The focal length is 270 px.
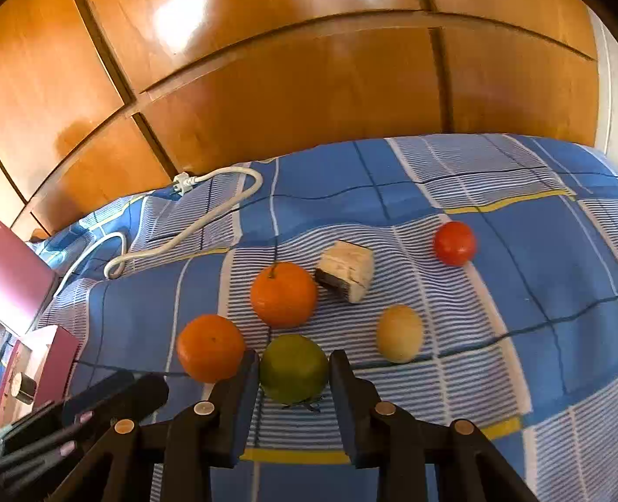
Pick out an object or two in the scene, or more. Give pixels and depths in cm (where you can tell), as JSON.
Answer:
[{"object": "green fruit", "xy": [294, 367], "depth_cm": 10.2}, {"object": "bed", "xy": [562, 286]}]

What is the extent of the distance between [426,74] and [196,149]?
0.312m

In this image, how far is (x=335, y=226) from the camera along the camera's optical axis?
199 millimetres

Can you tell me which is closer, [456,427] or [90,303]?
[456,427]

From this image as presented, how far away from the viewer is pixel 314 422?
111 millimetres

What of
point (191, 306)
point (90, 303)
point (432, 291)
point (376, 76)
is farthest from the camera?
point (376, 76)

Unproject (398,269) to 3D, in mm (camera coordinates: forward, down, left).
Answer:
(163, 11, -56)

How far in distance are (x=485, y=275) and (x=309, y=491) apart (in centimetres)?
15.4

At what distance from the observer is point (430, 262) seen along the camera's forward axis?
6.29 inches

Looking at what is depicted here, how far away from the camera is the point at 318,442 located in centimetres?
10.3

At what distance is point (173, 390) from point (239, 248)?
120 millimetres

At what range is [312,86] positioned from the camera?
0.275 meters

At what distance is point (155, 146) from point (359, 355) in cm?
36.5

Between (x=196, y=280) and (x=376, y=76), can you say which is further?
(x=376, y=76)

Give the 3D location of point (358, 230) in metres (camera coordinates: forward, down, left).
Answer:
(0.193, -0.015, -0.036)

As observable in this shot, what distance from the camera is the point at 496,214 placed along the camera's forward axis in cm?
17.2

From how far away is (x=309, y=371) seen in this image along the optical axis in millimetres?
103

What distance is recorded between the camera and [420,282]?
0.152m
